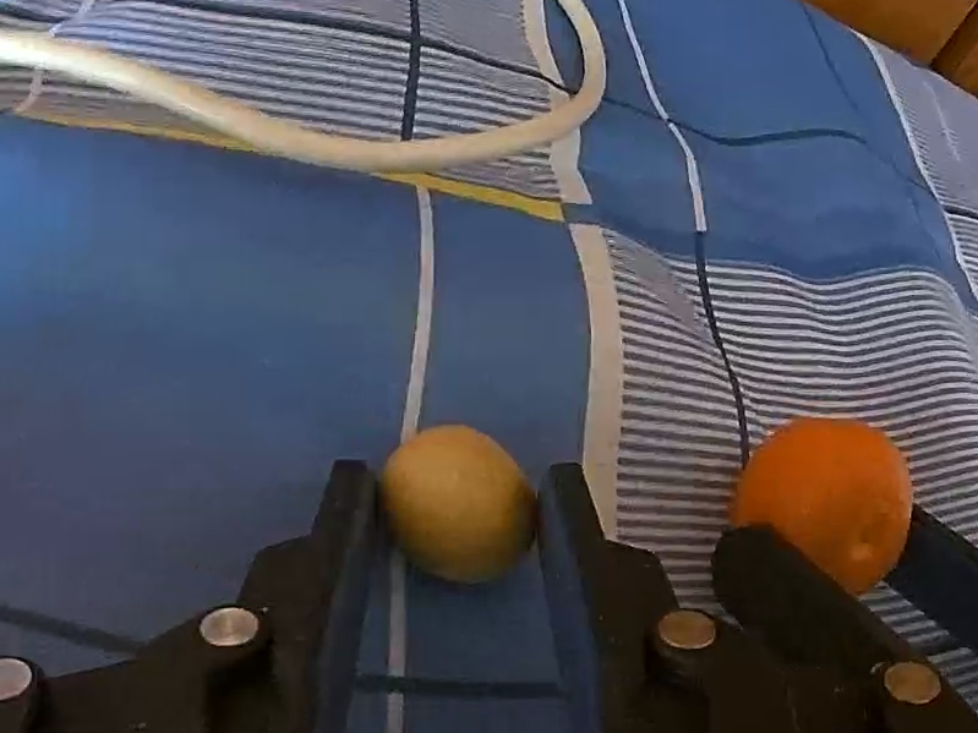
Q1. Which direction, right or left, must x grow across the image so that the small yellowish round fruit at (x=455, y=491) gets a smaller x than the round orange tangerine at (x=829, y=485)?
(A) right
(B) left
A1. A

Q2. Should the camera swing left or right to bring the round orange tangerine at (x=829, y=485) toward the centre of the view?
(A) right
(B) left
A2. A

